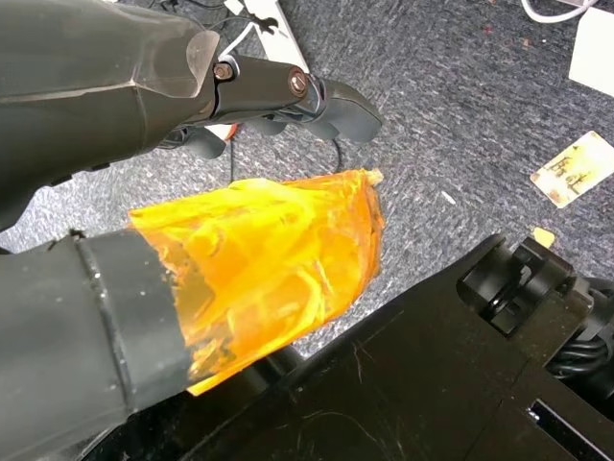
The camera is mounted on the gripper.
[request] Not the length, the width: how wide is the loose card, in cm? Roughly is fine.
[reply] 5 centimeters
